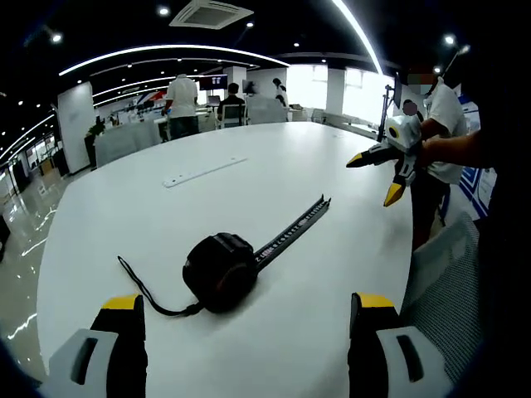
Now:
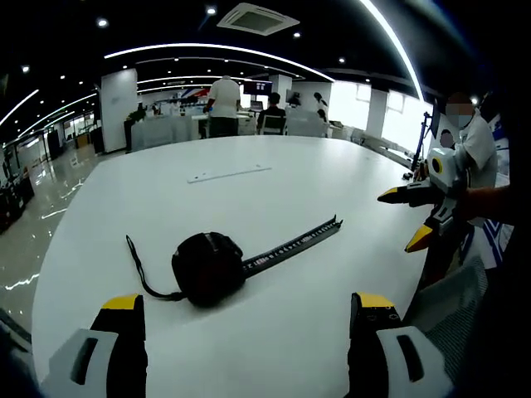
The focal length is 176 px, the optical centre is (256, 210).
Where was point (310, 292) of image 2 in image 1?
[321, 271]
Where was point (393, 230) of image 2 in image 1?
[377, 201]
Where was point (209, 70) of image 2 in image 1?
[162, 72]
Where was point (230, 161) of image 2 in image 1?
[202, 158]
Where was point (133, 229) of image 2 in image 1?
[122, 247]
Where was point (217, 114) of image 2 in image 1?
[176, 115]
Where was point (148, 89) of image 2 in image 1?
[103, 101]
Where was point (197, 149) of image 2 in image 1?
[166, 152]
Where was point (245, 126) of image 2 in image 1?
[205, 122]
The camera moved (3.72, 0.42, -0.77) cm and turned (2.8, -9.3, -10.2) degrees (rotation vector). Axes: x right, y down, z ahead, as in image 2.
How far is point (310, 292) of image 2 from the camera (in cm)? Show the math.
Match in image 1: (321, 271)
Lens distortion: too large to triangulate
Depth ≈ 22.5 cm
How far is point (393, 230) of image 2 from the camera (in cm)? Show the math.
Match in image 1: (377, 201)
Lens distortion: too large to triangulate
Depth ≈ 35.5 cm
